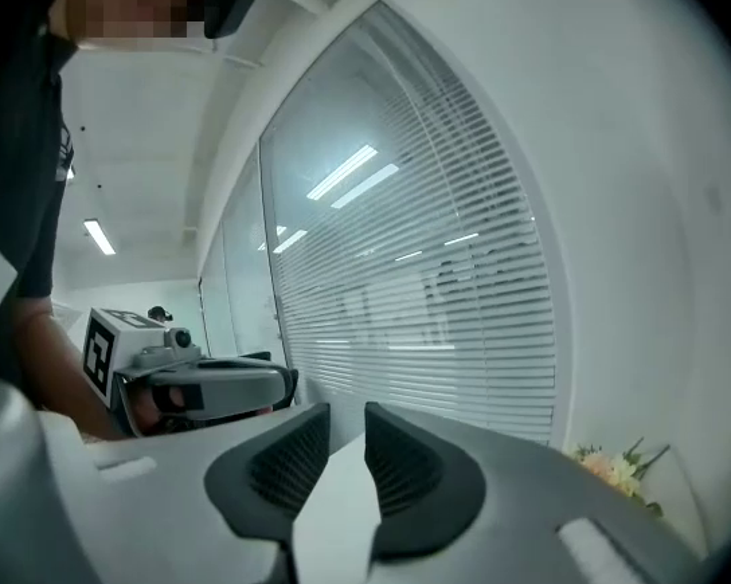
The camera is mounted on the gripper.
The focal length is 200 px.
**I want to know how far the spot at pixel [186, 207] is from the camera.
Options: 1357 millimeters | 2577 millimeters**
2577 millimeters

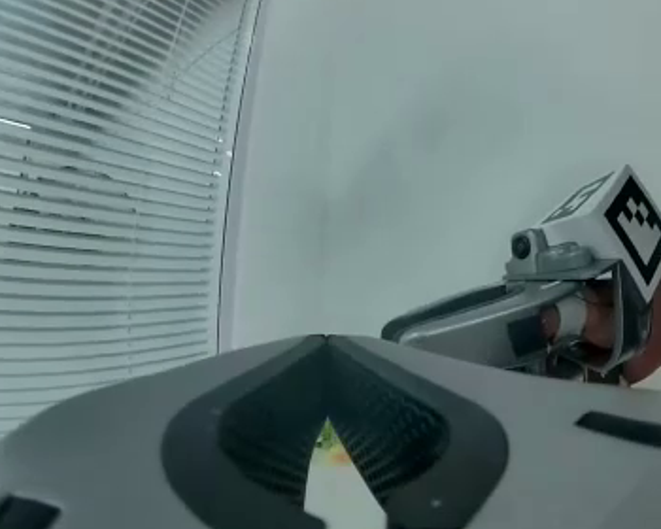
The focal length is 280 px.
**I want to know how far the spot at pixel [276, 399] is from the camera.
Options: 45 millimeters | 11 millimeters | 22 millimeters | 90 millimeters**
90 millimeters

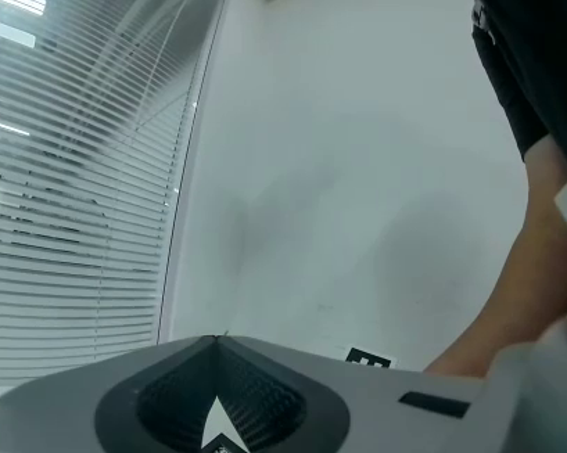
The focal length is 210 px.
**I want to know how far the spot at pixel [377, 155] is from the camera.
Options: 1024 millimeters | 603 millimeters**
603 millimeters

